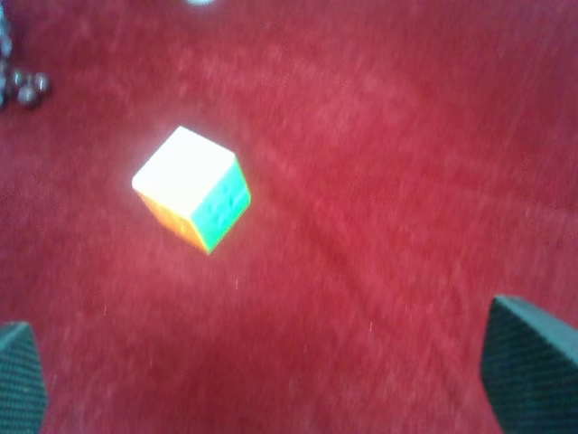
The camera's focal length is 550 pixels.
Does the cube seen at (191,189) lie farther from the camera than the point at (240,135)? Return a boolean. false
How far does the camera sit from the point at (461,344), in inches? 14.2 in
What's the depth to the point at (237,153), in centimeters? 47.0 cm
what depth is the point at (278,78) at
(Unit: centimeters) 50.7 cm
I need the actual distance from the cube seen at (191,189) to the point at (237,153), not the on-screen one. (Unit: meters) 0.094 m
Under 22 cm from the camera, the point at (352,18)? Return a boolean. false
